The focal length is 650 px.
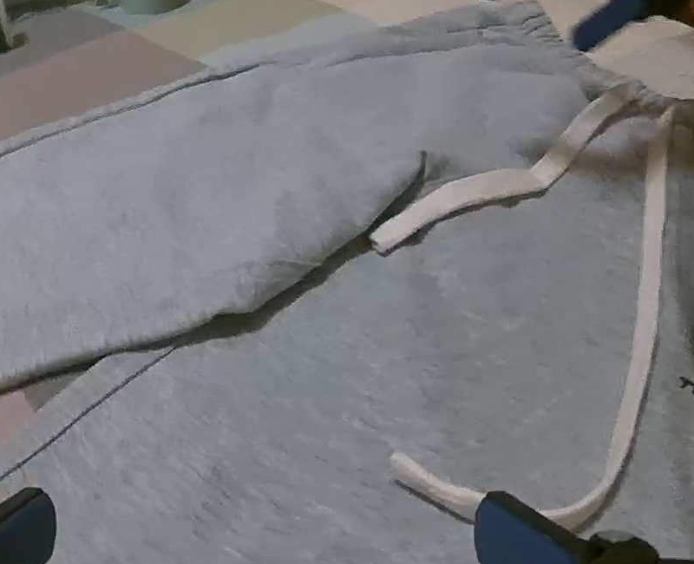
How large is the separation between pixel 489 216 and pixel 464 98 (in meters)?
0.128

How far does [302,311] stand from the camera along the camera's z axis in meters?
0.270

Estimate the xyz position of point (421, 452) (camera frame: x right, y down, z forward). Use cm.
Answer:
(2.7, 5.9, 21.8)

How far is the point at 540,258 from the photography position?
294mm

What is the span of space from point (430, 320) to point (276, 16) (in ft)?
1.377

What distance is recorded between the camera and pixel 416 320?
10.49 inches

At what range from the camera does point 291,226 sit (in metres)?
0.290

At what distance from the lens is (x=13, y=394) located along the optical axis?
0.239m

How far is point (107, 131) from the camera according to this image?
40.4 cm

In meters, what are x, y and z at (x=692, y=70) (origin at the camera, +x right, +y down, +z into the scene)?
(0.315, -0.194, 0.501)

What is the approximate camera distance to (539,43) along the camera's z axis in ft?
1.537

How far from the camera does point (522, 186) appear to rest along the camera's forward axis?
12.85 inches

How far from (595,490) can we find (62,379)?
20.9 centimetres

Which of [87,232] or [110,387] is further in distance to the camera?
[87,232]

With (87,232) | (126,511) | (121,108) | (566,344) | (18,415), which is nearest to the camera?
(126,511)

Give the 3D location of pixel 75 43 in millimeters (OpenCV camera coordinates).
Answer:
(-250, -233, 547)

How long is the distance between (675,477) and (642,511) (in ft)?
0.070

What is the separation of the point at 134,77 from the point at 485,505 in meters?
0.447

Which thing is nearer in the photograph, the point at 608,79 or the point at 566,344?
the point at 566,344

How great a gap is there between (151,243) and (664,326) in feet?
0.808

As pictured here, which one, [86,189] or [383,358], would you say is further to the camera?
[86,189]

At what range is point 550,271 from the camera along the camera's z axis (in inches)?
11.34

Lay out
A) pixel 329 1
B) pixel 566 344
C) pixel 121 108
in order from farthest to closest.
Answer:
pixel 329 1 > pixel 121 108 > pixel 566 344
